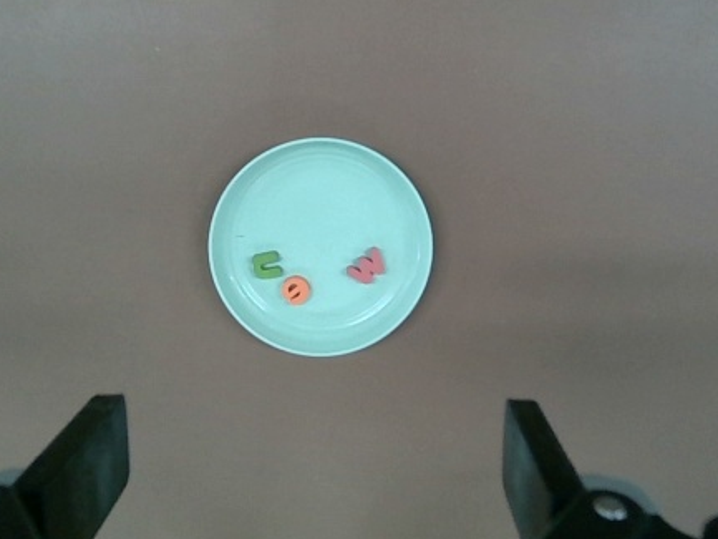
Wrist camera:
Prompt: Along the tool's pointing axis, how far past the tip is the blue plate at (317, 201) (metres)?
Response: Something like 0.423 metres.

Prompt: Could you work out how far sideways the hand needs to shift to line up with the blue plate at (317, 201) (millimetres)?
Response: Around 27 millimetres to the left.

